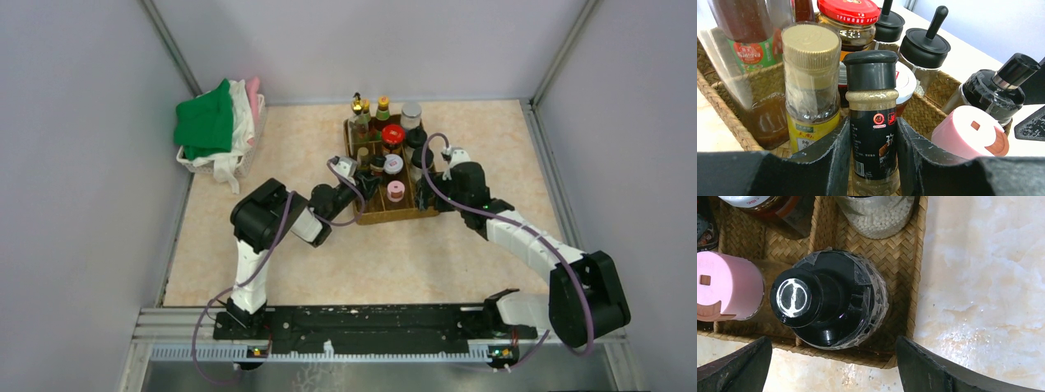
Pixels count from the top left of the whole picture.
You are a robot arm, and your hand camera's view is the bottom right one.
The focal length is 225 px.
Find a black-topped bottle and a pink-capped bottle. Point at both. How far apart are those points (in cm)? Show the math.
Black-topped bottle: at (827, 301), depth ≈ 9.6 cm
Pink-capped bottle: at (721, 287), depth ≈ 14.3 cm
Difference in the image plane ≈ 7.2 cm
Depth difference = 14.3 - 9.6 = 4.7 cm
Distance = sqrt(difference in the image plane^2 + depth difference^2) = sqrt(7.2^2 + 4.7^2) = 8.6 cm
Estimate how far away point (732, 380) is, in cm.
9.2
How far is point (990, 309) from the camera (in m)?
0.20
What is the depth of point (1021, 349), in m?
0.19
